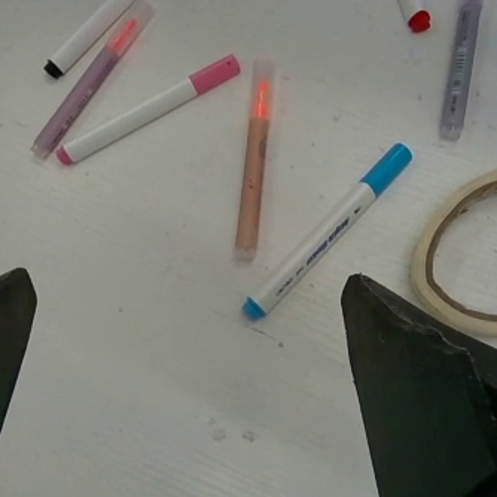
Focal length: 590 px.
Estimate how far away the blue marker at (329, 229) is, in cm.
31.3
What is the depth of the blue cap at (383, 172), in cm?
31.8
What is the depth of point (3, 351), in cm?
13.0
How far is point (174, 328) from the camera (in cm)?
31.6
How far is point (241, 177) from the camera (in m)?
0.333
